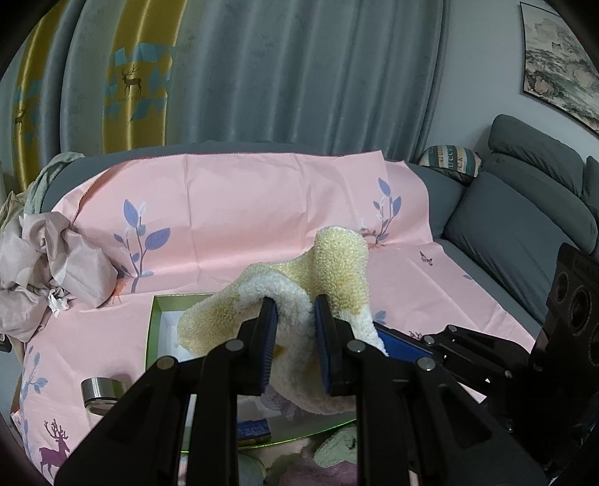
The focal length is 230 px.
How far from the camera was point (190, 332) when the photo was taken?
0.134 m

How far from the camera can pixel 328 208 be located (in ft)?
1.759

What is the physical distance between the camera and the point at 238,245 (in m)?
0.468

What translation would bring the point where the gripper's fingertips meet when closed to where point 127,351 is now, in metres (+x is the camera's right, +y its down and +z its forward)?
(-0.250, 0.120, 0.103)

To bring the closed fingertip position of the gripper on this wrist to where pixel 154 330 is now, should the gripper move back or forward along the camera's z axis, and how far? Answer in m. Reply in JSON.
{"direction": "forward", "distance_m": 0.098}

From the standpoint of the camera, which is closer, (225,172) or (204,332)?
(204,332)

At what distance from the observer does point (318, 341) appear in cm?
9.5

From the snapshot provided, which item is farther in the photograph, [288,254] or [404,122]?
[404,122]

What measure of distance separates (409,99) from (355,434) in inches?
57.91

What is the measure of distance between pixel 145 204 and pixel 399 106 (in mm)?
1304

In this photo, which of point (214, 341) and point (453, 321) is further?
point (453, 321)

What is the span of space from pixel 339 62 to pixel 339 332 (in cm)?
106.5

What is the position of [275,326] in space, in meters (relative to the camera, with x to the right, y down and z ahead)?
(-0.012, 0.038, 0.102)

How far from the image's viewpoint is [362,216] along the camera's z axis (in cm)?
56.8

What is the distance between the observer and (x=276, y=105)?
0.768 metres

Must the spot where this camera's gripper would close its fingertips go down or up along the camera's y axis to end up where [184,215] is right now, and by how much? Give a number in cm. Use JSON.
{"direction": "up", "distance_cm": 8.8}

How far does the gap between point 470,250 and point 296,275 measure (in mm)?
866

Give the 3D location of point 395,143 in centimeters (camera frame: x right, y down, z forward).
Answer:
(56.3, -60.1, 118.6)

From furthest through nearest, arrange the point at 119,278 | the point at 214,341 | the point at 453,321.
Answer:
1. the point at 453,321
2. the point at 119,278
3. the point at 214,341

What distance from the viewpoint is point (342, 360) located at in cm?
7.3

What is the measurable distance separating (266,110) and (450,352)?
2.958 ft

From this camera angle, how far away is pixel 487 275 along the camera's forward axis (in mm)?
634

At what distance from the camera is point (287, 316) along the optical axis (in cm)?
11.0

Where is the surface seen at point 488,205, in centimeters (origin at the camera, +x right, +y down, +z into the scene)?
(74.0, -15.6, 66.9)

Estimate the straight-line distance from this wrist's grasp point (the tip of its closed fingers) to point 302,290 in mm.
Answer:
19

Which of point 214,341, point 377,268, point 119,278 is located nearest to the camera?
point 214,341

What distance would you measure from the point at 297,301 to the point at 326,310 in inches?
0.63
